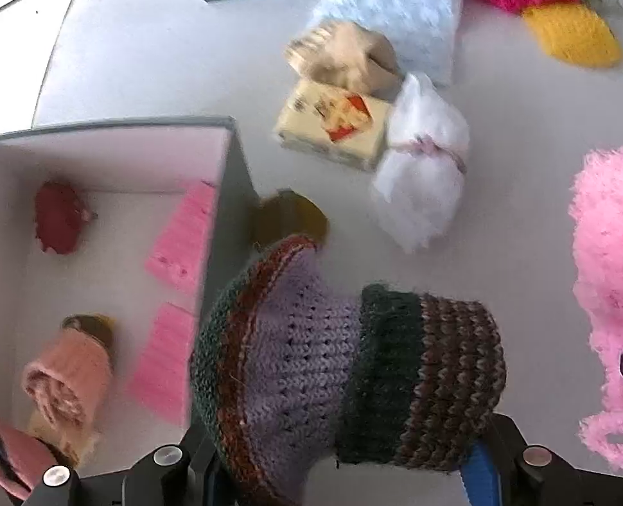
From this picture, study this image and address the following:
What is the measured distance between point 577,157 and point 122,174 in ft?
1.224

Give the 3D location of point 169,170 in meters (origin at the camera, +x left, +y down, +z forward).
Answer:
(0.094, -0.054, 0.245)

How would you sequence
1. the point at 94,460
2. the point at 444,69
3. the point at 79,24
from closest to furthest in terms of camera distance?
the point at 94,460 → the point at 444,69 → the point at 79,24

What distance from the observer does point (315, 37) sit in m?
0.280

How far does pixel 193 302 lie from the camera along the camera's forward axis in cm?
26.1

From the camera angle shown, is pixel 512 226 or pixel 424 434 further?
pixel 512 226

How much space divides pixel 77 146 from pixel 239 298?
0.661 ft

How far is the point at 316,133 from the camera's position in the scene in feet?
0.888

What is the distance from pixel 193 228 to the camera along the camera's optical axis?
247mm

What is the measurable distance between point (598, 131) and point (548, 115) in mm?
63

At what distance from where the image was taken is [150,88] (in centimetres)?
31.2

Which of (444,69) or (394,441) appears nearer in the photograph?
(394,441)

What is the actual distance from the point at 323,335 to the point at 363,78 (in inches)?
9.27

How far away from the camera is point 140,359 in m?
0.249

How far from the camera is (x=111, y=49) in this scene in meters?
0.329

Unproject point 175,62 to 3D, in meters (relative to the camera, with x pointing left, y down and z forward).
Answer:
(0.127, -0.174, 0.319)

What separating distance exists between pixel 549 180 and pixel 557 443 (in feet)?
0.699

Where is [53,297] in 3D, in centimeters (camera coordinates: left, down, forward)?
(20.3, 3.1, 26.1)

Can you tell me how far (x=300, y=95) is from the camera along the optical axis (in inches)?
11.07

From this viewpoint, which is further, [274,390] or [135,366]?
[135,366]

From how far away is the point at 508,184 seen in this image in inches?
11.14

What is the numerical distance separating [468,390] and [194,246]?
20.0cm

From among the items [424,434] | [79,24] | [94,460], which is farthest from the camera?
[79,24]
